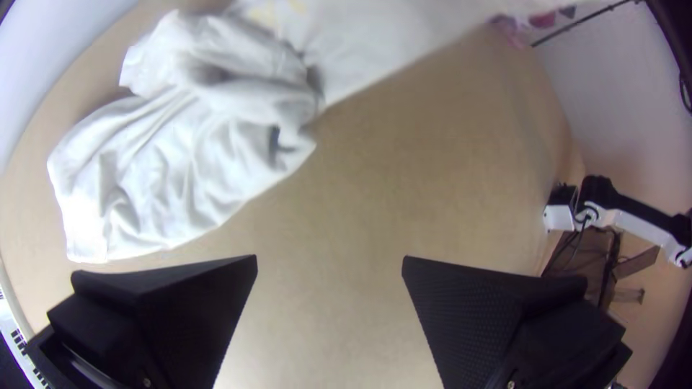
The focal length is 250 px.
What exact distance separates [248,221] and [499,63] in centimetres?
47.1

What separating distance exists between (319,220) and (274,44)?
19.5 centimetres

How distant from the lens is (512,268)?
12.05 inches

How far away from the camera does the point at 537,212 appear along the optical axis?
1.063 feet

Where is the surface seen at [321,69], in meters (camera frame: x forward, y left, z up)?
(0.246, 0.008, 0.142)

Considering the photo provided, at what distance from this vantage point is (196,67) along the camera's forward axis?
209mm

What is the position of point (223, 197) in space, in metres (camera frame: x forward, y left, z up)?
(0.225, 0.101, 0.002)

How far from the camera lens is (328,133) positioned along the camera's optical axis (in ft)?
0.812

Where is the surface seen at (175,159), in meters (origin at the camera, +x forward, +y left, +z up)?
(0.214, 0.154, 0.040)

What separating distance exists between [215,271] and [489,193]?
0.343m

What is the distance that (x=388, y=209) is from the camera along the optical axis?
26.0 centimetres

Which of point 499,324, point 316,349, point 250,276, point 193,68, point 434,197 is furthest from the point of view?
point 434,197

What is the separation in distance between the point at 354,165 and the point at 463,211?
0.156 m

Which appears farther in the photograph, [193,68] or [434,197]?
[434,197]

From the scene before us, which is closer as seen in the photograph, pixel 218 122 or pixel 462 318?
pixel 462 318

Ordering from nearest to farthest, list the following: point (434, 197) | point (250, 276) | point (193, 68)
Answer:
point (250, 276) < point (193, 68) < point (434, 197)

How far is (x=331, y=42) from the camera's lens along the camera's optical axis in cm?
24.5

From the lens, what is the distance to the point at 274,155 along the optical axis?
0.758ft

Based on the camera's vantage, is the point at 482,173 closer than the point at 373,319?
No

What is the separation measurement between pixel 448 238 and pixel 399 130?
142mm

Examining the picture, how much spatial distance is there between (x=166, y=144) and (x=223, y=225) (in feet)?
0.344

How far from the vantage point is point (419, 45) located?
27.6 cm

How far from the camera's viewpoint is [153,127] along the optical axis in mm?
208
